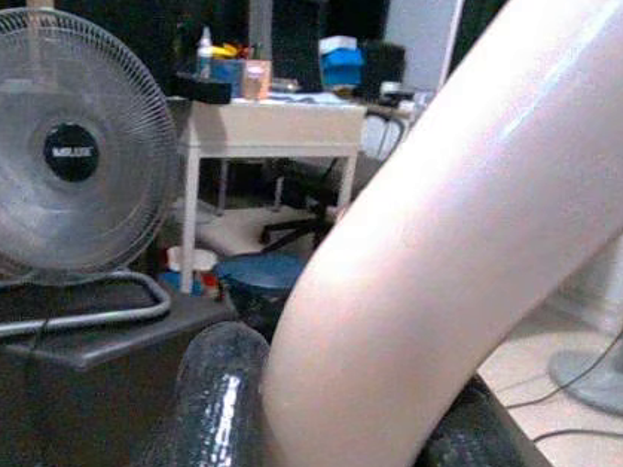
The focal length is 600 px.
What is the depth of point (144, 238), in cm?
107.3
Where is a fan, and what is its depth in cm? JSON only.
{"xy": [40, 152], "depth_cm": 91.6}
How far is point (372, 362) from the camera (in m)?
0.064
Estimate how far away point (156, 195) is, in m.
1.066
